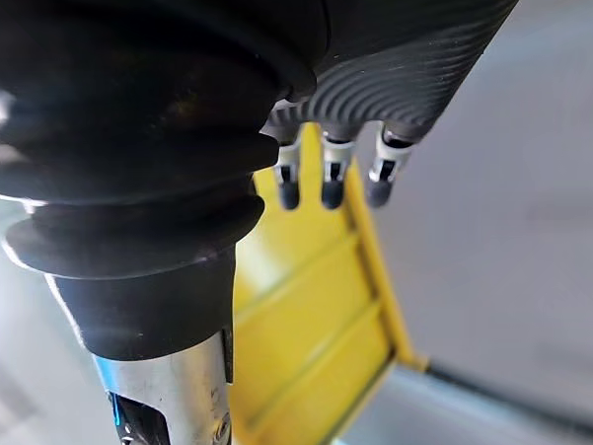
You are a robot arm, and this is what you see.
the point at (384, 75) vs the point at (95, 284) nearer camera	the point at (95, 284)
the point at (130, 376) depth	0.073 meters
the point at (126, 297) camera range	0.064 meters
